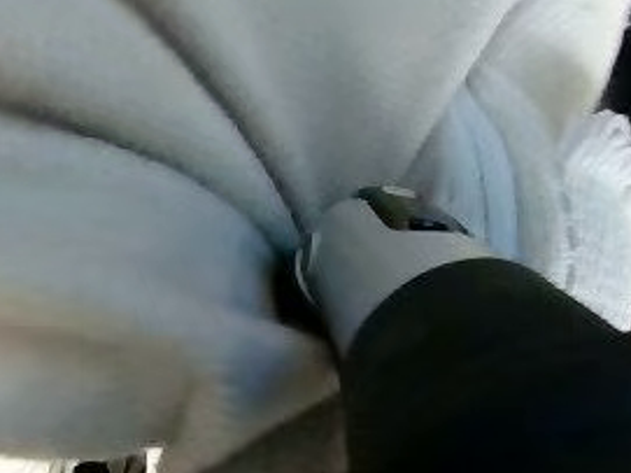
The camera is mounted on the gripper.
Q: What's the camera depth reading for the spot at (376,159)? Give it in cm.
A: 9.5cm
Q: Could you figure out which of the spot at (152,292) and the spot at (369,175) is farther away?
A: The spot at (369,175)
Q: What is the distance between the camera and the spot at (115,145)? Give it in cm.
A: 7.9cm
